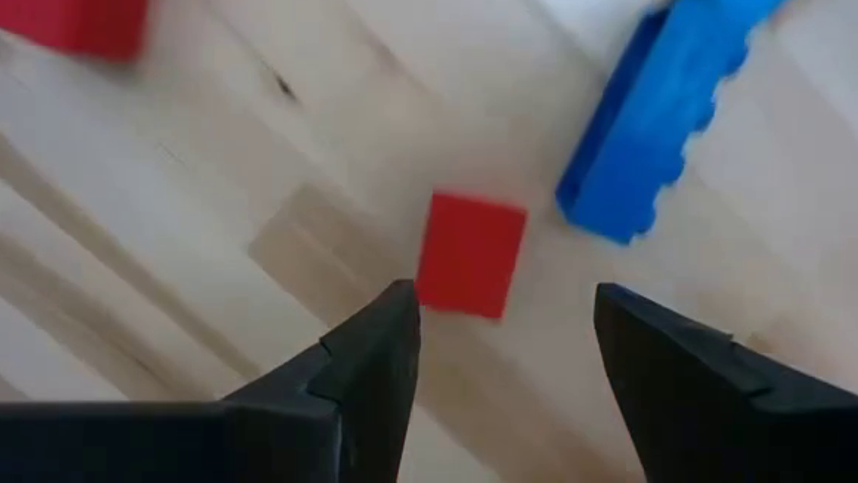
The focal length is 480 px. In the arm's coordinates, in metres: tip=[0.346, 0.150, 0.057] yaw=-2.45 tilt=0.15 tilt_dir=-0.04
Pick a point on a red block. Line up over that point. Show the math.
Red block: pixel (476, 226)
Spot straight below the gripper: (517, 243)
Error right in the picture: about -0.014 m
Error up in the picture: about 0.005 m
Picture right, in the arm's axes = (cos(yaw), sin(yaw)) = (cos(-2.45), sin(-2.45)) = (-0.770, -0.638)
Picture up, in the arm's axes = (-sin(yaw), cos(yaw)) = (0.638, -0.770)
Move = error right * picture right + error up * picture up = -0.014 * (-0.770, -0.638) + 0.005 * (0.638, -0.770) = (0.014, 0.005) m
Goal = tip + move = (0.346, 0.150) + (0.014, 0.005) = (0.360, 0.155) m
Distance to move = sqrt(0.014^2 + 0.005^2) = 0.015 m
Lined up already (within 0.02 m)? 0.015 < 0.02, so yes
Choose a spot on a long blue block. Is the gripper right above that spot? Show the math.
Long blue block: pixel (685, 52)
Spot straight below the gripper: (517, 243)
Error right in the picture: about 0.041 m
Error up in the picture: about 0.056 m
Picture right, in the arm's axes = (cos(yaw), sin(yaw)) = (cos(-2.45), sin(-2.45)) = (-0.770, -0.638)
Picture up, in the arm's axes = (-sin(yaw), cos(yaw)) = (0.638, -0.770)
Move = error right * picture right + error up * picture up = 0.041 * (-0.770, -0.638) + 0.056 * (0.638, -0.770) = (0.004, -0.069) m
Goal = tip + move = (0.346, 0.150) + (0.004, -0.069) = (0.350, 0.081) m
Distance to move = sqrt(0.004^2 + (-0.069)^2) = 0.069 m
Lined up (within 0.02 m)? 0.069 >= 0.02, so no
